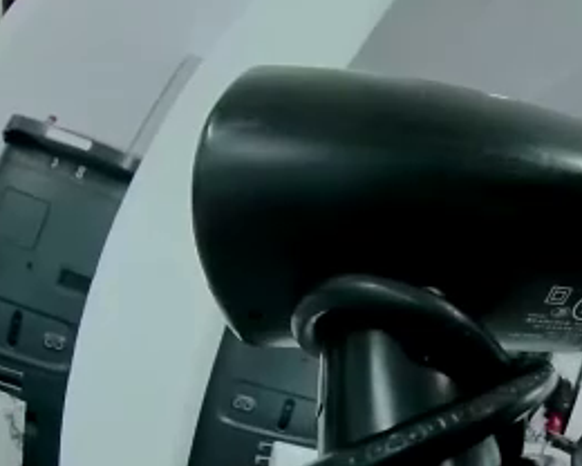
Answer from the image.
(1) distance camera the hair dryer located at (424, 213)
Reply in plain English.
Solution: The camera is separated from the hair dryer located at (424, 213) by 7.8 cm.
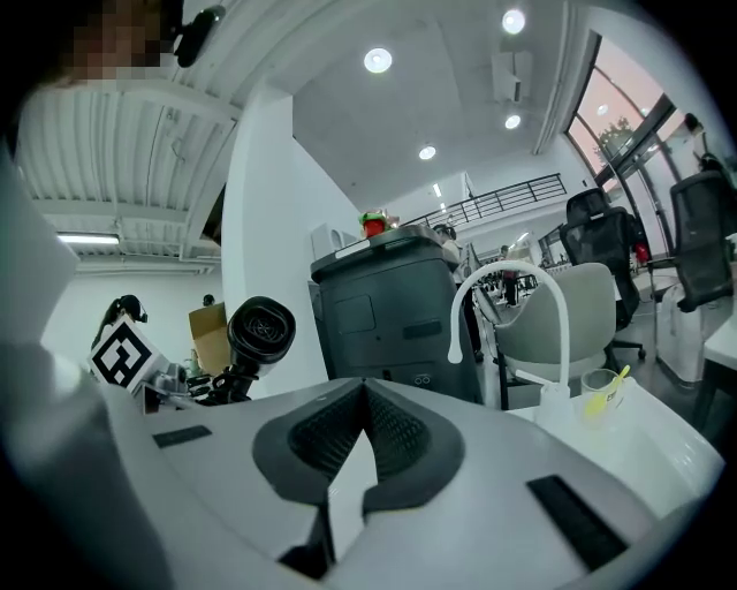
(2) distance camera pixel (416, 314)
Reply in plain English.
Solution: The camera is separated from pixel (416, 314) by 53.1 cm.
